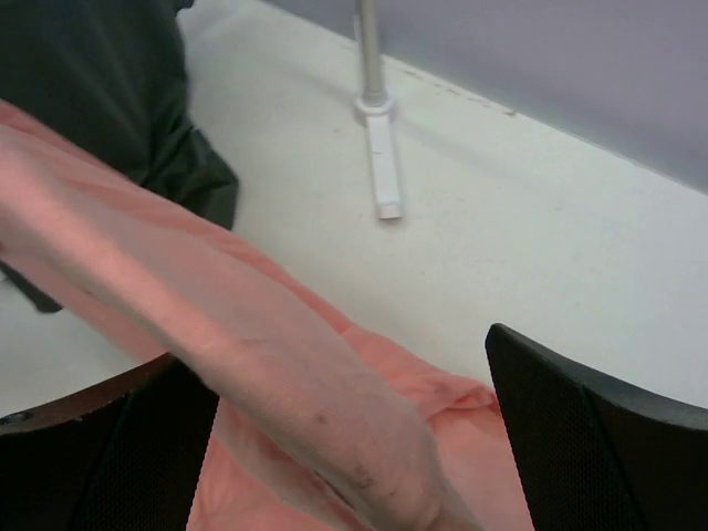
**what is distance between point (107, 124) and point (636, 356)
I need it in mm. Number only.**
590

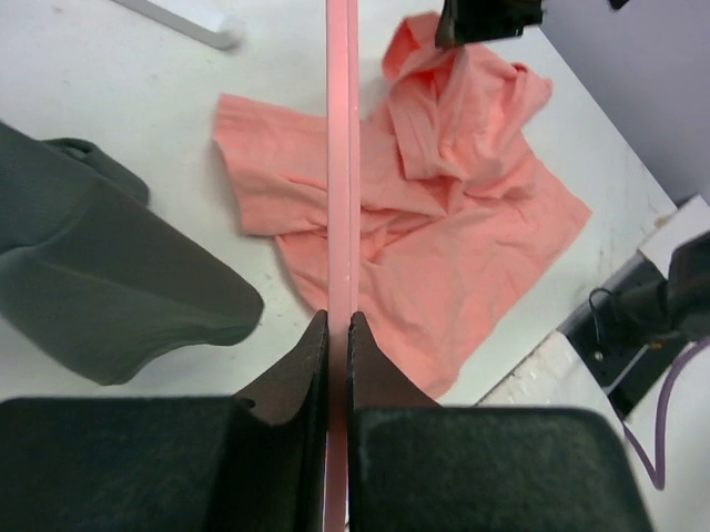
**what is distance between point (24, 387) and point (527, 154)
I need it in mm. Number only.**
564

